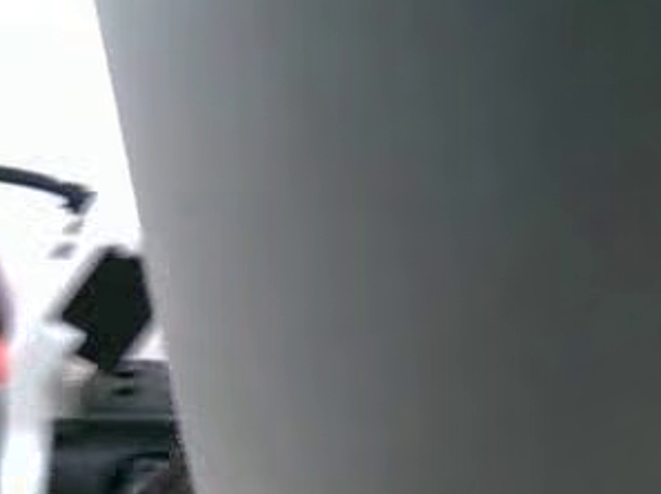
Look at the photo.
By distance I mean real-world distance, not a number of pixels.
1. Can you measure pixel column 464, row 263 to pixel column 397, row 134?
8 mm.
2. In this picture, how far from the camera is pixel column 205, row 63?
51 mm.
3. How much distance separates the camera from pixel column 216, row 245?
55 mm.
